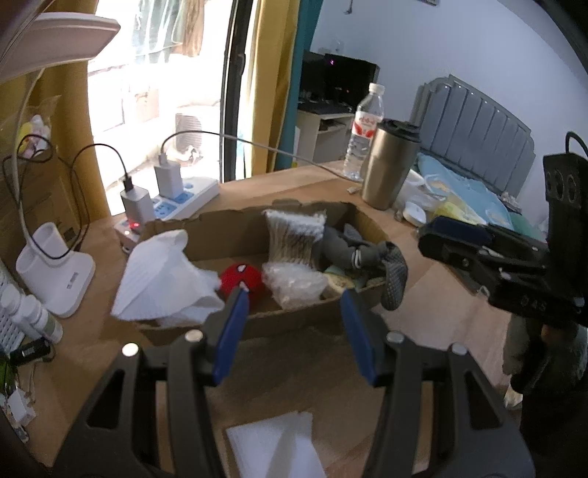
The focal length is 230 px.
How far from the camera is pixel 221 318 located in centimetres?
8.9

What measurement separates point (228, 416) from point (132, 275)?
143 millimetres

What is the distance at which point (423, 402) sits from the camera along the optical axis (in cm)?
16.1

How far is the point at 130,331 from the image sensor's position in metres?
0.18

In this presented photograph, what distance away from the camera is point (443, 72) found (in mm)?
1242

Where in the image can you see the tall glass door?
(154,92)

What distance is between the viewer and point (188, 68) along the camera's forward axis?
108.6cm

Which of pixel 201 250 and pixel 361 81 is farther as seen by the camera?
pixel 361 81

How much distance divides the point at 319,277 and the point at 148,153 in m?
2.23

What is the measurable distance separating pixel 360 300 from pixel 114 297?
26.8 cm

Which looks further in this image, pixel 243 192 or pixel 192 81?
pixel 192 81

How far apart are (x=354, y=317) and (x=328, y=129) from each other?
4.555 feet

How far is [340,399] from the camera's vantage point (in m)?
0.17

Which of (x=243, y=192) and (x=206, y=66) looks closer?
(x=243, y=192)

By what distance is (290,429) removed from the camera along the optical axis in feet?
0.45

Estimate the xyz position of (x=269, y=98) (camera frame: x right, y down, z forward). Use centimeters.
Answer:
(-9.2, -57.1, 79.9)

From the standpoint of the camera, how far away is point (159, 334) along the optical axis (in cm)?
14.0

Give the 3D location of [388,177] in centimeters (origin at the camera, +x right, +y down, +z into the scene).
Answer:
(16.9, -10.5, 36.2)
